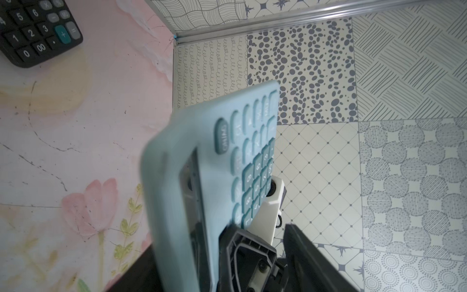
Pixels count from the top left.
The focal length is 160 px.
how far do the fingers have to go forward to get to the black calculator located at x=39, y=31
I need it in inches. Approximately 8.2 in
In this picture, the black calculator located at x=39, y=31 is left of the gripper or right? Left
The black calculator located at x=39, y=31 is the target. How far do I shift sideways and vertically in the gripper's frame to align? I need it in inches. Left 10.5 in and up 4.5 in
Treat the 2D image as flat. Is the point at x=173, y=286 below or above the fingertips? Below
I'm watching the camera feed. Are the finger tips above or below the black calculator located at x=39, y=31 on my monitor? Below
